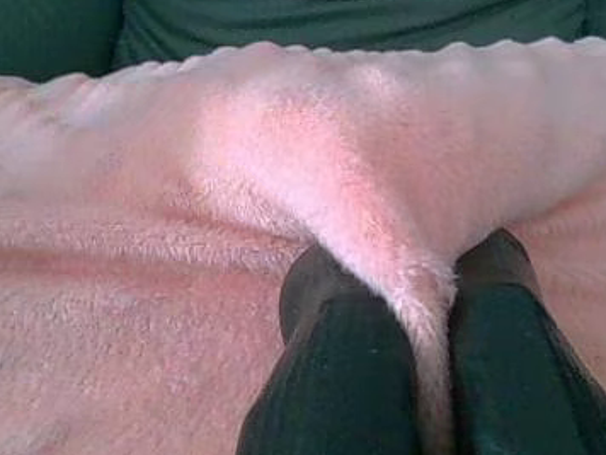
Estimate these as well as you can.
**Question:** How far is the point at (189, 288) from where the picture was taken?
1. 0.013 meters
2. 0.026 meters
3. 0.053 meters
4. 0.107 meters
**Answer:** 4

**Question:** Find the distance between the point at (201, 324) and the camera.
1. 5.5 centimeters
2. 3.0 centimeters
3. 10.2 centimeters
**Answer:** 3

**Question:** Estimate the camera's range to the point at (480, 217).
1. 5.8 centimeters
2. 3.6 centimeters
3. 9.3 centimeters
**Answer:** 3

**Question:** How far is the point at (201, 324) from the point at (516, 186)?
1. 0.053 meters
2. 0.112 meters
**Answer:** 1

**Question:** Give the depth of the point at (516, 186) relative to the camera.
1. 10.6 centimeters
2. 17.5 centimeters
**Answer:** 1

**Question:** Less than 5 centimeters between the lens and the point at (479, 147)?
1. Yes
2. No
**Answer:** 2

